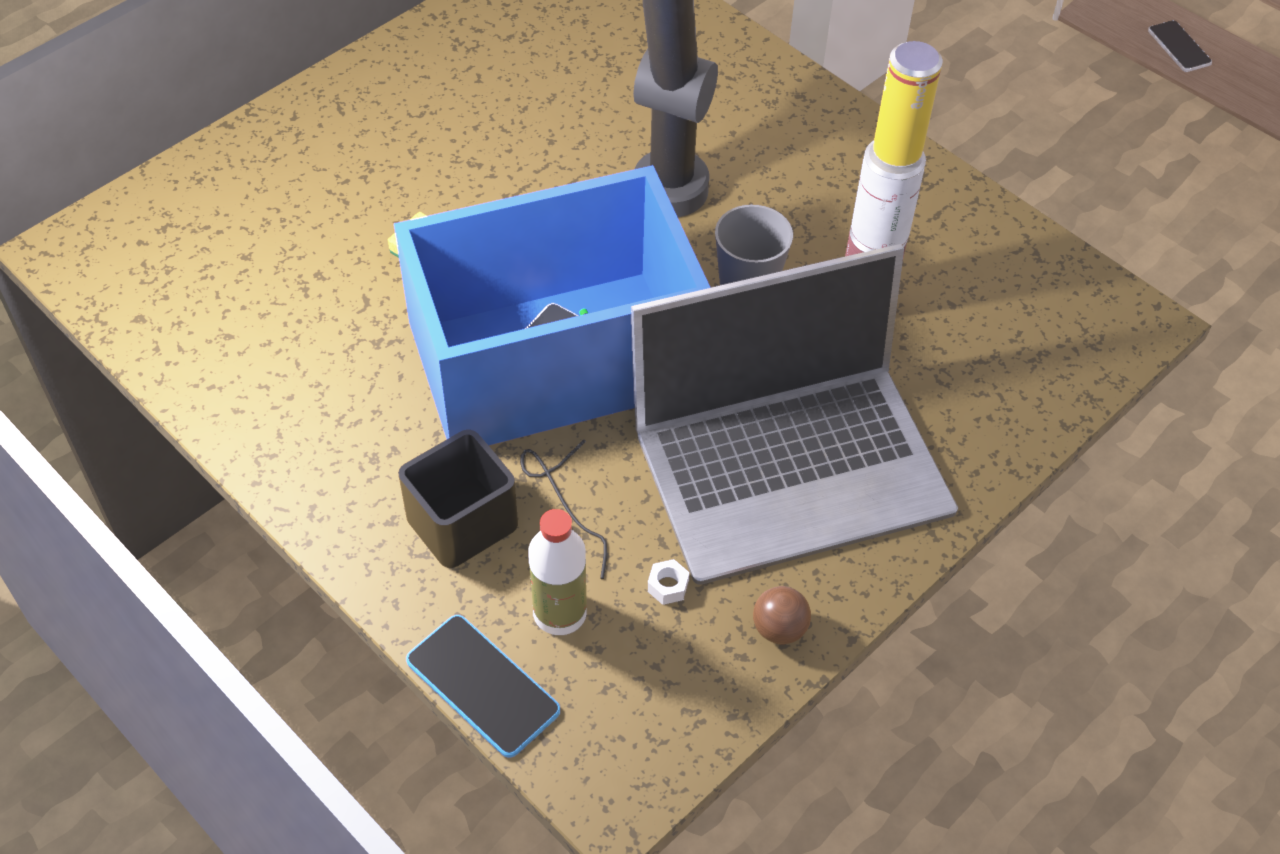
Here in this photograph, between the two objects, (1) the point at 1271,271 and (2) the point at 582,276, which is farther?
(1) the point at 1271,271

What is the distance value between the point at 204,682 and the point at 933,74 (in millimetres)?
915

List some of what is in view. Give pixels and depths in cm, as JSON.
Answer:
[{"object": "laptop", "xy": [781, 416], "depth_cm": 180.0}, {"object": "nut", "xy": [667, 592], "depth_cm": 165.5}]

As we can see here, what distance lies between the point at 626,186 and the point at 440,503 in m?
0.41

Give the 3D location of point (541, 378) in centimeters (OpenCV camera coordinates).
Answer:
(-10.6, -5.2, 171.9)

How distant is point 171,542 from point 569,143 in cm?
99.1

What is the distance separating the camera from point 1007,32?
130.65 inches

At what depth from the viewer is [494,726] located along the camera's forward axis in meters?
1.58

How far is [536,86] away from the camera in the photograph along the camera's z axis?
2.13 metres

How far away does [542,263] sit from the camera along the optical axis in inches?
73.21

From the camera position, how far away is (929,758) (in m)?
2.36

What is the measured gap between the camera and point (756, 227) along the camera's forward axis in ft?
6.15

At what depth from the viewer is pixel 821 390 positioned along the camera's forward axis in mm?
1824

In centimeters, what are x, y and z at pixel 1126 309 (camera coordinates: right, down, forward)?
(58.6, -14.1, 191.9)

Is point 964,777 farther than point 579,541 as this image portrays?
Yes

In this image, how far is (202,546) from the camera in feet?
8.38

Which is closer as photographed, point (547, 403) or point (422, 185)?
point (547, 403)

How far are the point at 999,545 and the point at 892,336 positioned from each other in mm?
885
